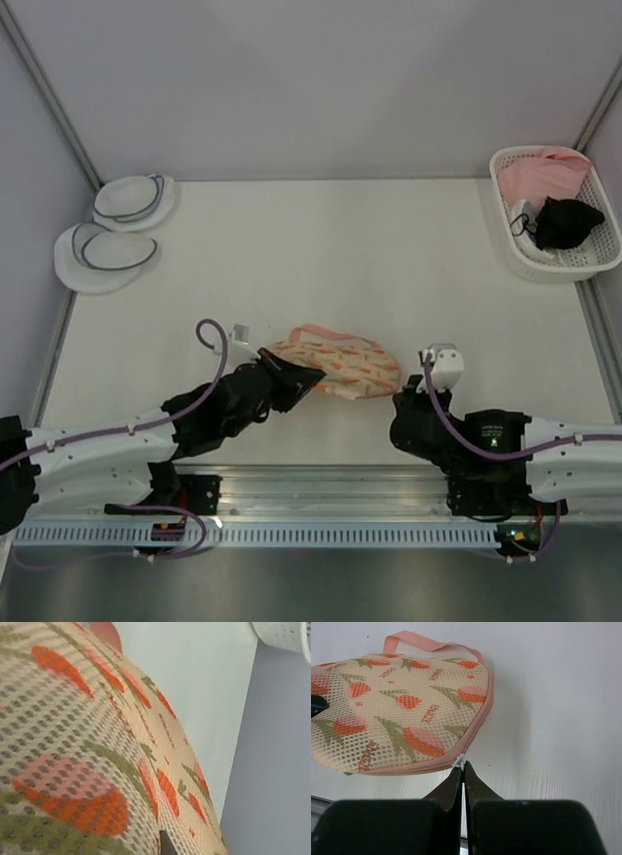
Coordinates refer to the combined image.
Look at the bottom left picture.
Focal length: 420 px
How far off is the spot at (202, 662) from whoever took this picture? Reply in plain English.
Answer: 50.0 centimeters from the camera.
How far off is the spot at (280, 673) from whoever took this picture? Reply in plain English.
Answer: 76.6 centimeters from the camera.
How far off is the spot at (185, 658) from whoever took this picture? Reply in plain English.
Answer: 45.9 centimeters from the camera.
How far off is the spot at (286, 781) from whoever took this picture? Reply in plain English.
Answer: 72.7 centimeters from the camera.
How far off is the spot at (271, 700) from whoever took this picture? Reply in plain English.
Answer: 76.5 centimeters from the camera.
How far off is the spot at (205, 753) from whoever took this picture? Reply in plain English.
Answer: 56.8 centimeters from the camera.
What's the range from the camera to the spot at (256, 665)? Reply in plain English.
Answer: I'd say 78.8 centimeters.
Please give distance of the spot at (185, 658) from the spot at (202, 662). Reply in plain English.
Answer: About 4.6 centimeters.
